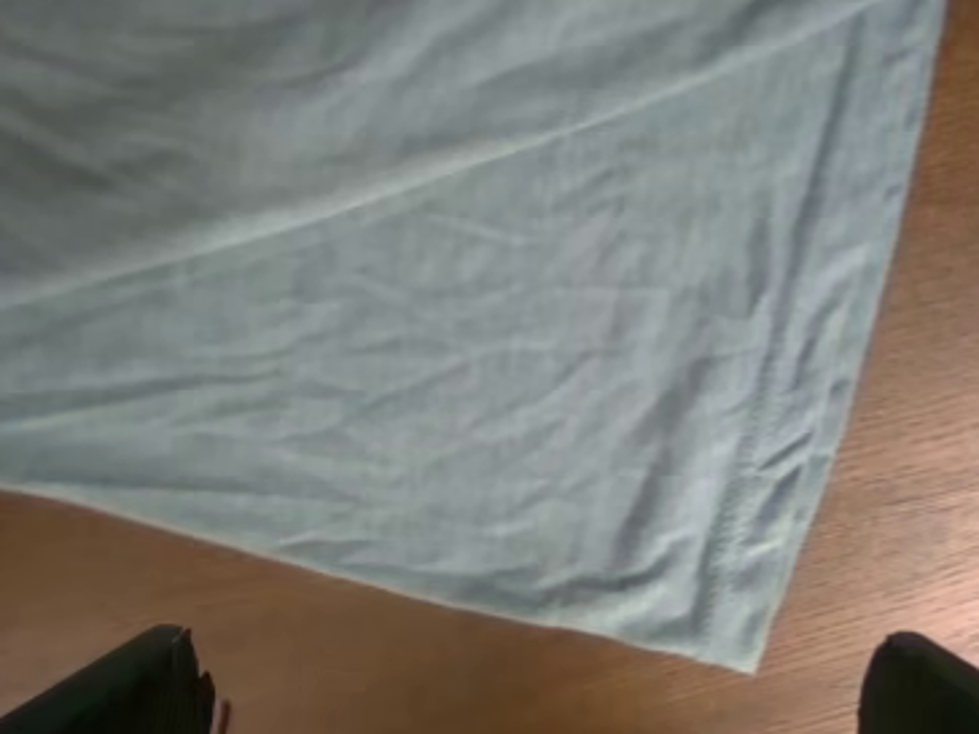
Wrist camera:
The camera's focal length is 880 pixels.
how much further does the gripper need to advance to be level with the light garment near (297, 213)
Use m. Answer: 0.19 m
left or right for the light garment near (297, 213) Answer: left
